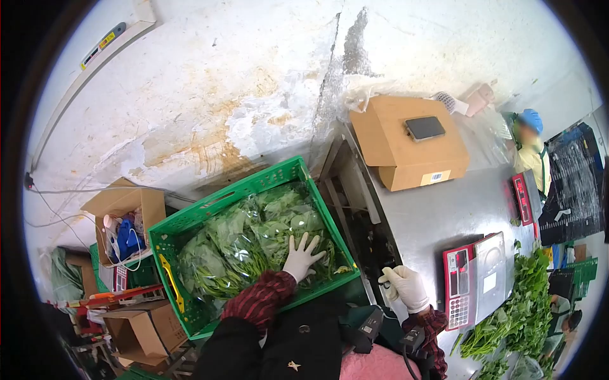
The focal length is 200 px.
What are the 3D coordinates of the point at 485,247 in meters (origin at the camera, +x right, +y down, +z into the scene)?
(0.547, 0.159, 0.466)

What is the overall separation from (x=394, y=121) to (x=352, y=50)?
0.820ft

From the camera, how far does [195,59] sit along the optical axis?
24.4cm

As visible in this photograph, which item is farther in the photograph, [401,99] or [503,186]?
[503,186]

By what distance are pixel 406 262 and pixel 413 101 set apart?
1.769ft

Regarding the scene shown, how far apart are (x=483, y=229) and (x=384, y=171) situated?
0.555m

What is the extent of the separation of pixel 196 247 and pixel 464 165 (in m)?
1.037

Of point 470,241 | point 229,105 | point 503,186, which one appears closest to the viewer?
point 229,105

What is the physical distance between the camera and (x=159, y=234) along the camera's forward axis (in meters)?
0.511

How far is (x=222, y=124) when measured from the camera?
0.488 m

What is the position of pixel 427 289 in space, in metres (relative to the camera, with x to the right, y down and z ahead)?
(0.364, 0.311, 0.549)

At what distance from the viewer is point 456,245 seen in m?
0.583

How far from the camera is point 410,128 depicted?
505 millimetres

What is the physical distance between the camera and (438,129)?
1.733ft

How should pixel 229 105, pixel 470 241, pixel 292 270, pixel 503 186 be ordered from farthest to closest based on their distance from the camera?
pixel 503 186 → pixel 470 241 → pixel 292 270 → pixel 229 105

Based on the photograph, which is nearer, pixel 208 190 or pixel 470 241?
pixel 470 241

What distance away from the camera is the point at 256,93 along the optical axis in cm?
42.0

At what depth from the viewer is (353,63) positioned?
412mm

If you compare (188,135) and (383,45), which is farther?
(188,135)

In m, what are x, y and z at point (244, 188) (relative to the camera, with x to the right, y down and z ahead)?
(-0.249, -0.038, 0.596)

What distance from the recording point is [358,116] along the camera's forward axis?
0.544m

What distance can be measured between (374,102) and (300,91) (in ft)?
0.748

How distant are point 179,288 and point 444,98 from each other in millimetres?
1292
